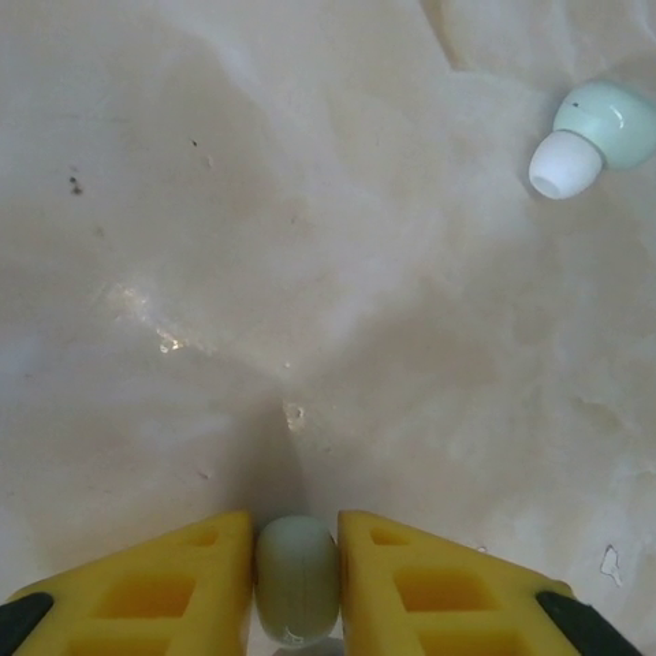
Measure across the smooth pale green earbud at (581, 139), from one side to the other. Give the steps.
Actual size ≈ 1.7 cm
Edge pixels: (553, 124), (631, 166)
Size in the image = sqrt((631 - 553)^2 + (166 - 124)^2) = 89 px
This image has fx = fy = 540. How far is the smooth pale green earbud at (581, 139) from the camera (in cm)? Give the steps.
Distance = focal length * actual size / size in the image = 540 * 1.7 / 89 = 10.3 cm
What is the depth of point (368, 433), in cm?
10.1
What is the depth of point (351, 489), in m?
0.10
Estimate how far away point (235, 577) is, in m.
0.07
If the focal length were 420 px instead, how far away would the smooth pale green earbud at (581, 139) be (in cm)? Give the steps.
Distance = focal length * actual size / size in the image = 420 * 1.7 / 89 = 8.0 cm
